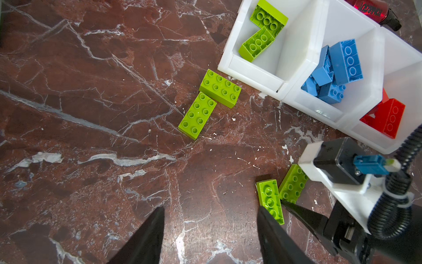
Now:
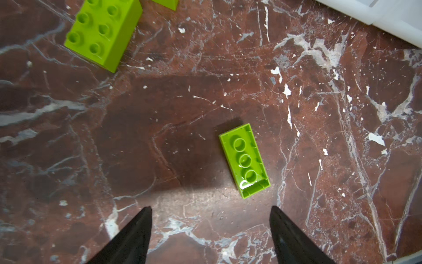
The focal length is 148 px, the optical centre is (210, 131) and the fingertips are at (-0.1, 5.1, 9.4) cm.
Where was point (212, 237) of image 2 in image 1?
[243, 258]
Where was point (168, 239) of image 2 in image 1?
[215, 257]
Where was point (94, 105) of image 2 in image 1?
[181, 158]
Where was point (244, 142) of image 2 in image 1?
[271, 190]
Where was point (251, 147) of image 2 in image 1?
[275, 195]
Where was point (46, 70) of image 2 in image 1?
[157, 135]
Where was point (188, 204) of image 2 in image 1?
[229, 231]
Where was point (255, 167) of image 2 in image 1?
[276, 208]
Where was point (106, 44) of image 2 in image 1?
[199, 128]
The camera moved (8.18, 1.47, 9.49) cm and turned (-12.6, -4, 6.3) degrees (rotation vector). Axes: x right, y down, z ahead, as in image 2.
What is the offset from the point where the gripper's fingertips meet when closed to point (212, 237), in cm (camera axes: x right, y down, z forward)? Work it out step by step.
In image 1: (243, 258)
Lens distortion: small
Corrected for the turn = (243, 258) rotated by (12.6, 4, -6.3) degrees = (259, 207)
Disparity in x = 259 - 212 = 47 px
Pixels from centre = 259 - 210 = 49 px
Depth = (focal length * move right - pixels from centre * move ahead) / disparity = (148 * 8.18 - 49 * 9.49) / 47 = (1210.64 - 465.01) / 47 = 745.63 / 47 = 15.9 cm
Right of the camera ≈ 0.2 cm
Down from the camera ≈ 10.7 cm
Offset = (right, down, depth) - fingertips = (0.2, 10.7, 15.9) - (-0.1, 5.1, 9.4) = (0.3, 5.6, 6.5) cm
Is that point where the fingertips would close? no
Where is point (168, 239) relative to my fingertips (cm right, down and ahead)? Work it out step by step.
In image 1: (215, 257)
Lens distortion: small
Corrected for the turn = (215, 257) rotated by (12.6, 4, -6.3) degrees = (234, 208)
Disparity in x = 234 - 168 = 66 px
Pixels from centre = 234 - 210 = 24 px
Depth = (focal length * move right - pixels from centre * move ahead) / disparity = (148 * 8.18 - 24 * 9.49) / 66 = (1210.64 - 227.76) / 66 = 982.88 / 66 = 14.9 cm
Right of the camera ≈ -4.2 cm
Down from the camera ≈ 10.2 cm
Offset = (right, down, depth) - fingertips = (-4.2, 10.2, 14.9) - (-0.1, 5.1, 9.4) = (-4.1, 5.1, 5.5) cm
Is that point where the fingertips would close? no
